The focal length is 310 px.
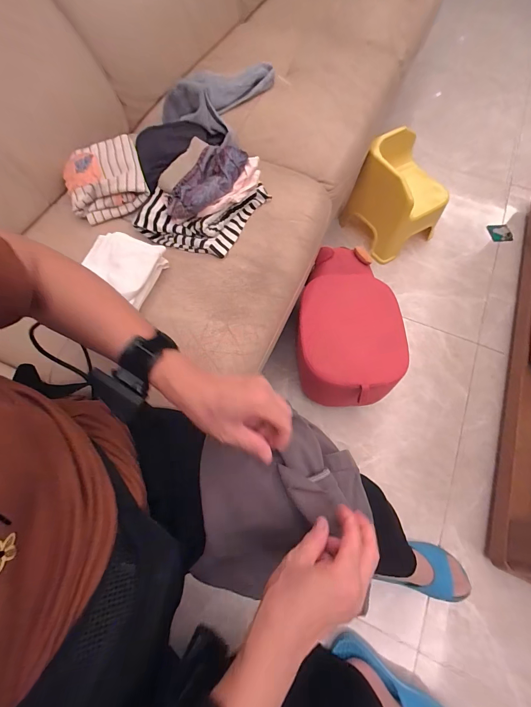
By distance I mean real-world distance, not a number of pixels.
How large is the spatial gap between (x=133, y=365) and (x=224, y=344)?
0.206 meters

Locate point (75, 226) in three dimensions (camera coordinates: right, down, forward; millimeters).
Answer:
(-370, -247, 600)

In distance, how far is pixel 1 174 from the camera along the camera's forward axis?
51.9 centimetres

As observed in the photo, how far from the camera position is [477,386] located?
86.4 cm

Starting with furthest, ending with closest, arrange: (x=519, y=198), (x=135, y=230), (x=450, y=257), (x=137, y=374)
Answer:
(x=519, y=198)
(x=450, y=257)
(x=135, y=230)
(x=137, y=374)

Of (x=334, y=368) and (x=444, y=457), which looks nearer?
(x=334, y=368)

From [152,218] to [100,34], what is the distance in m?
0.482

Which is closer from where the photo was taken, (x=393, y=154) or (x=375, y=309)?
(x=375, y=309)

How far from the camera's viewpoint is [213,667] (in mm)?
255

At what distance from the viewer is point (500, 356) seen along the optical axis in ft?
2.899

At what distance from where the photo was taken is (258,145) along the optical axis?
3.137ft

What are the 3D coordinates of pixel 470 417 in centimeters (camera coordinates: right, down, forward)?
(55.1, 17.3, 82.7)

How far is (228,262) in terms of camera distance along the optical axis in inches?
22.26

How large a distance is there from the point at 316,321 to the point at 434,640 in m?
0.699

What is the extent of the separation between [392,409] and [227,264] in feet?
1.952

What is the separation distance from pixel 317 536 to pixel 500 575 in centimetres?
67.1

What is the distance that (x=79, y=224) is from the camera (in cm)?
60.0

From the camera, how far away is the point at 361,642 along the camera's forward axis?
0.614 m

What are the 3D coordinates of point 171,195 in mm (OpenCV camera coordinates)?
(-175, -293, 572)

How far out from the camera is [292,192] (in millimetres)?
682

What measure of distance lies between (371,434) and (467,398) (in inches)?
11.47

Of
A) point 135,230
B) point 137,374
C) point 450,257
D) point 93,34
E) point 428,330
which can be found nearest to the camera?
point 137,374

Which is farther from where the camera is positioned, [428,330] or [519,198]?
[519,198]
